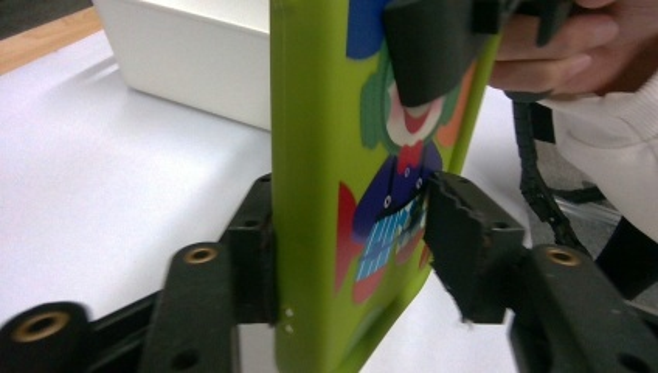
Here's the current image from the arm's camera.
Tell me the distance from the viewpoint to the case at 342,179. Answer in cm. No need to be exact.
6 cm
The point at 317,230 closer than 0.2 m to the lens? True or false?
True
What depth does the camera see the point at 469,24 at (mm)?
71 mm
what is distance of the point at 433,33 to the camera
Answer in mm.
62 mm
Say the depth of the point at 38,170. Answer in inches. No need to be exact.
10 in
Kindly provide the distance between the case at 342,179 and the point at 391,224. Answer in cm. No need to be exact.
3 cm
